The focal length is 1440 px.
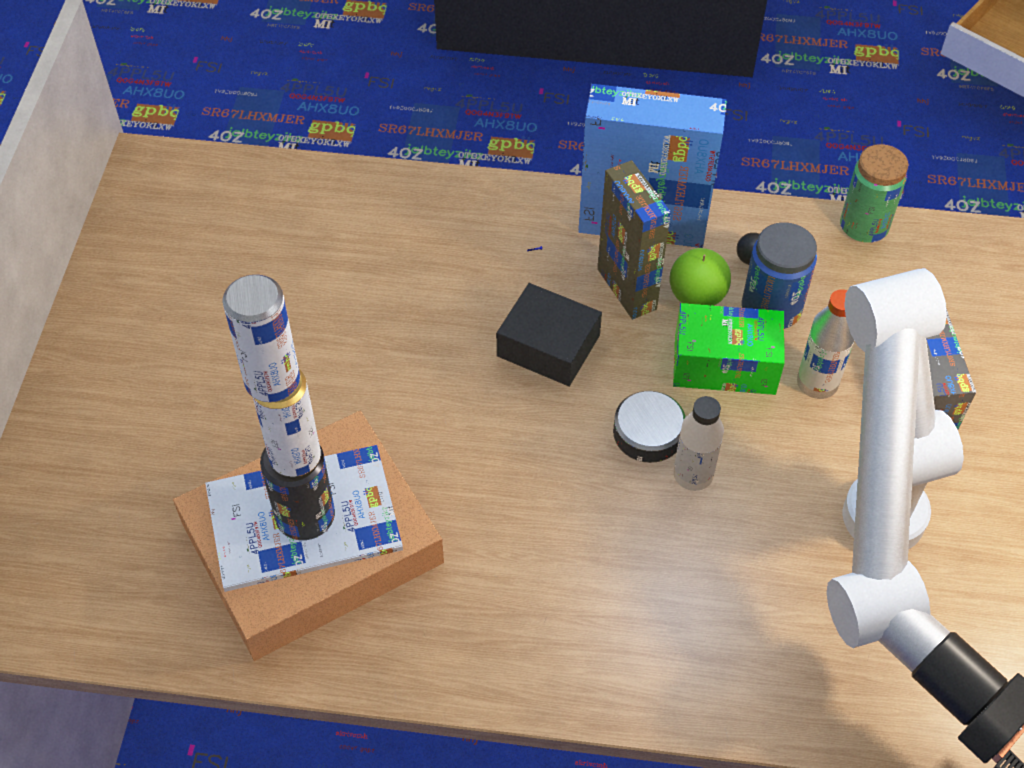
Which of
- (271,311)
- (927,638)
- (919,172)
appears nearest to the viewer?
(271,311)

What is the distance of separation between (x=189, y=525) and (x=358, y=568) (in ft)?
0.647

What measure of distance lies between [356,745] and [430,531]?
845 mm

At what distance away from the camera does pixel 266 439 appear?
56.03 inches

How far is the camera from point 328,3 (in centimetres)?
330.0

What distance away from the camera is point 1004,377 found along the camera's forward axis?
1775 millimetres

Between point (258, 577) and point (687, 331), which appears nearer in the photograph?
point (258, 577)

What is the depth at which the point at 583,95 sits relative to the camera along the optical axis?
3133 mm

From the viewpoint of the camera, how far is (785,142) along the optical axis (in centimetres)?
305.5

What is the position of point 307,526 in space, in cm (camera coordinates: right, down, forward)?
(-21.9, 15.3, 153.8)

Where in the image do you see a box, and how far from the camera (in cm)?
(729,349), 171.4 cm

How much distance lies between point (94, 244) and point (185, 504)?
18.42 inches

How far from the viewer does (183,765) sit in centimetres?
228.3

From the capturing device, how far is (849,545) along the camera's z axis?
5.387ft

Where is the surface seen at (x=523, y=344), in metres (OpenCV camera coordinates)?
(0.014, -0.048, 1.741)

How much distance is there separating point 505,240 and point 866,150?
0.476 metres

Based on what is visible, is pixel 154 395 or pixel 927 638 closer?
pixel 927 638

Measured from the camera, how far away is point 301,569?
60.94 inches
